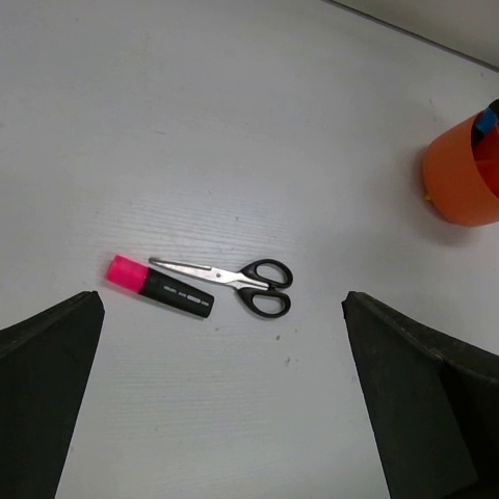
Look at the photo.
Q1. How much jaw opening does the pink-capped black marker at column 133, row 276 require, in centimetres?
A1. 2.5 centimetres.

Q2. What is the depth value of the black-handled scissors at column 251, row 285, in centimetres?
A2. 43.1 centimetres.

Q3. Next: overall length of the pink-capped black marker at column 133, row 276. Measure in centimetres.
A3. 10.3 centimetres.

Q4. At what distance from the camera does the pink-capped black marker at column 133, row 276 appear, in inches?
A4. 14.6 inches.

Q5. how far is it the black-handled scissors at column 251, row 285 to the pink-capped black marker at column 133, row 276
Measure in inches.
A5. 4.9 inches.

